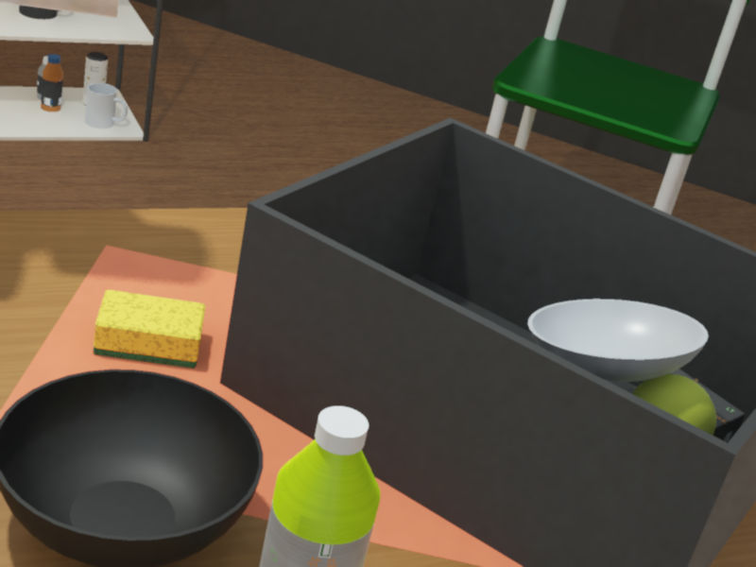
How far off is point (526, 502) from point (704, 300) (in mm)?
298

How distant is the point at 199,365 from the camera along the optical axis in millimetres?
1031

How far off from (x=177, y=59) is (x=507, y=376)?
2.855 m

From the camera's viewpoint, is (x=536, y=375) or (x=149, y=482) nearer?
(x=536, y=375)

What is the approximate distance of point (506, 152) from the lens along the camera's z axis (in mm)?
1128

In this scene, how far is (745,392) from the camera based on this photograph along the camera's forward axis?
1071 millimetres

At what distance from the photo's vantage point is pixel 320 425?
2.348 feet

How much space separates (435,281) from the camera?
1.223 meters

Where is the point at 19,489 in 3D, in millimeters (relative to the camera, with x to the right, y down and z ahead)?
(-242, 139, 825)

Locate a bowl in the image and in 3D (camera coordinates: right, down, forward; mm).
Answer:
(127, 466), at (-183, 134, 894)

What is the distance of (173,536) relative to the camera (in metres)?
0.759

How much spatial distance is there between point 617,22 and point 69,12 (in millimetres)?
1462

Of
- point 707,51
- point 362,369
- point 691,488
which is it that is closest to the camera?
point 691,488

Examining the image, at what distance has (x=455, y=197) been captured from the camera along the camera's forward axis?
117.7 cm

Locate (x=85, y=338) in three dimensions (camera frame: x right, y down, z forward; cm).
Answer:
(-24.7, 4.7, 103.2)

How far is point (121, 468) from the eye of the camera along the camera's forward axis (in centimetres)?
89.1

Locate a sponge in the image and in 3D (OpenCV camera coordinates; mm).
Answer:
(148, 329), at (-188, 38, 1005)

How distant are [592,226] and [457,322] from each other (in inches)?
11.57

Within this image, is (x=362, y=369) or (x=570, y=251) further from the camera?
(x=570, y=251)
